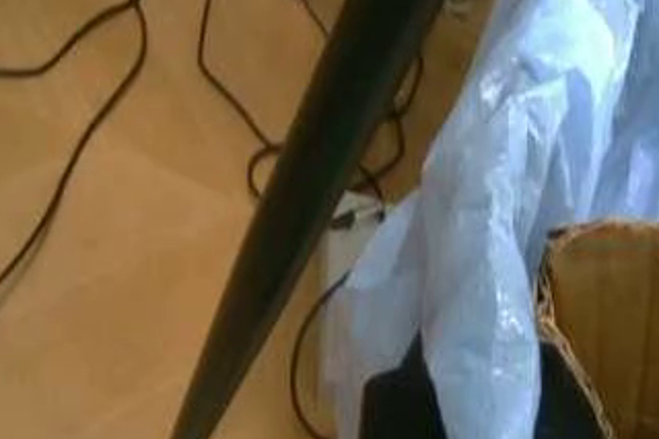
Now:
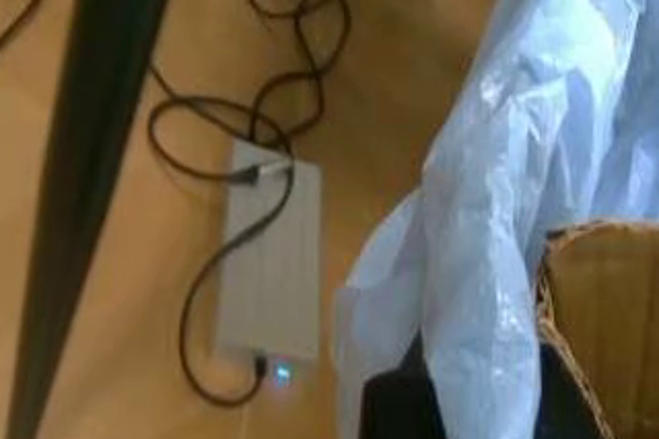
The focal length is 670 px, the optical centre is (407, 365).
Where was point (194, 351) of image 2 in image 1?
[304, 394]
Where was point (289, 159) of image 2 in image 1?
[380, 203]
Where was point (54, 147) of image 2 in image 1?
[256, 240]
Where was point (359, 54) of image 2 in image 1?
[433, 94]
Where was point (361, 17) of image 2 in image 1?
[433, 57]
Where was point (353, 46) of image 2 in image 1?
[427, 86]
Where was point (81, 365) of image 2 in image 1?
hidden
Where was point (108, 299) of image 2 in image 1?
hidden
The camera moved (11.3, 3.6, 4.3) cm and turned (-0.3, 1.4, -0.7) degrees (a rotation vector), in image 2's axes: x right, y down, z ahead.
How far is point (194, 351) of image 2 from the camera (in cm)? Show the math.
Same point in image 1: (304, 394)
Lens distortion: small
Without the rotation = (304, 394) rotated by (0.3, -1.4, 0.7) degrees = (287, 389)
Disparity in x = 287 - 194 = 93 px
Pixels from centre = 287 - 407 = -120 px
Depth = (focal length * move right - pixels from centre * move ahead) / disparity = (670 * 11.3 - (-120) * 4.3) / 93 = (7571 - (-516)) / 93 = 8087 / 93 = 87.0 cm
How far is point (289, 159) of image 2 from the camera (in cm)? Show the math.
Same point in image 1: (380, 203)
Lens distortion: small, but non-square pixels can throw off triangulation
Depth ~ 100.1 cm
